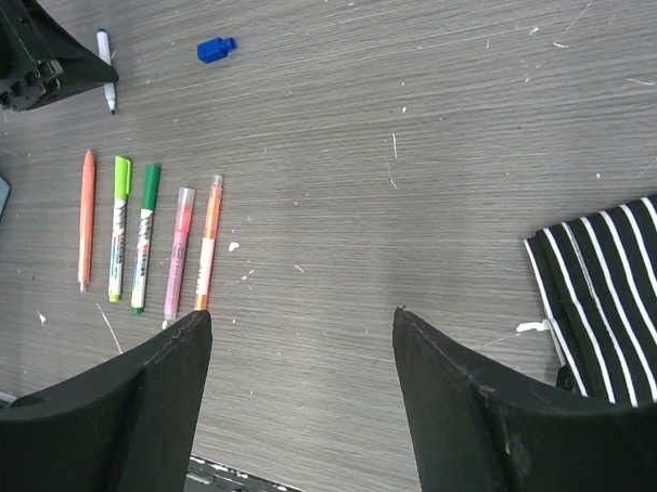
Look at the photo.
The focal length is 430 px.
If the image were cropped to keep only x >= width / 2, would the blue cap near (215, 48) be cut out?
yes
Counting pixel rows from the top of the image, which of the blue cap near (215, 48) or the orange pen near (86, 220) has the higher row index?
the orange pen
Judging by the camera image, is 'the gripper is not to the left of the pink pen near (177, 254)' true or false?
true
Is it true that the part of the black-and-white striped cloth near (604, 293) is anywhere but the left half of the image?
yes
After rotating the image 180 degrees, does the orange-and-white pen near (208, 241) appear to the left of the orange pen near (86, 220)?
yes
